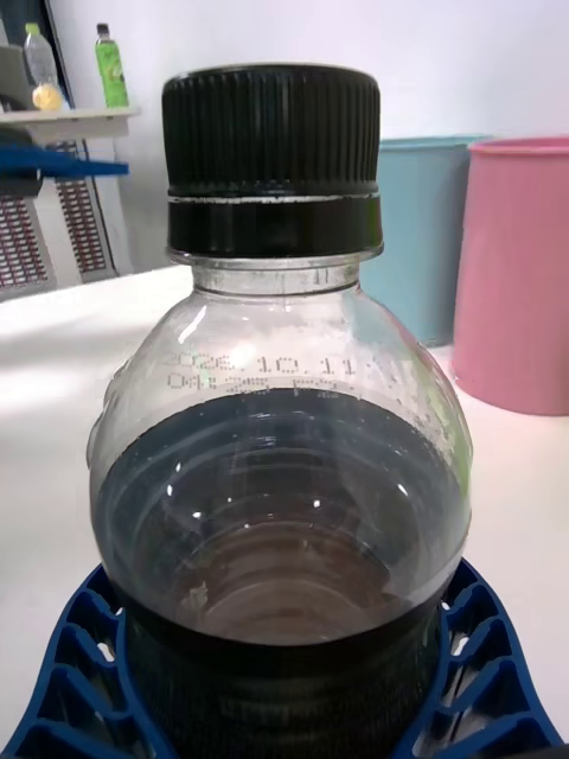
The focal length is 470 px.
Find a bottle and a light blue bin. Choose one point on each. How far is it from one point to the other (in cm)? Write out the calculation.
Bottle: at (107, 53), depth ≈ 115.7 cm
Light blue bin: at (423, 193), depth ≈ 47.4 cm
Offset in the image plane ≈ 86.0 cm
Depth offset = 115.7 − 47.4 = 68.3 cm
Total distance = √(offset in the image plane² + depth offset²) = √(86.0² + 68.3²) = 109.8 cm
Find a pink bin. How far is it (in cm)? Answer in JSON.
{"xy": [512, 299], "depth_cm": 39.6}
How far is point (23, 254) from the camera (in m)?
2.529
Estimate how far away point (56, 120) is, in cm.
108.6
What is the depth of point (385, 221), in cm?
50.6
